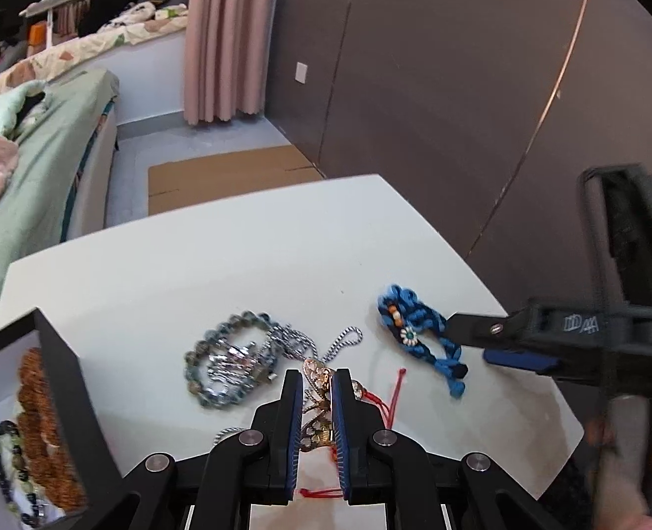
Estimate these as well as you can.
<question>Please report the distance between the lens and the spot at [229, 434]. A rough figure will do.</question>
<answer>15 centimeters</answer>
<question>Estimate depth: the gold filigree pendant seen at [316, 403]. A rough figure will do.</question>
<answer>11 centimeters</answer>
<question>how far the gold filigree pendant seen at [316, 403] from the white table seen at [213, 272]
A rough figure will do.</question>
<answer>15 centimeters</answer>
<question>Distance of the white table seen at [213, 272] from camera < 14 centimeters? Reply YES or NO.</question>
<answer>NO</answer>
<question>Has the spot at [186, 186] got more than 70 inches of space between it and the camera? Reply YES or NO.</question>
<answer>NO</answer>
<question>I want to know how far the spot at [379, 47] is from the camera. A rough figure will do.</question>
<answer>73 centimeters</answer>
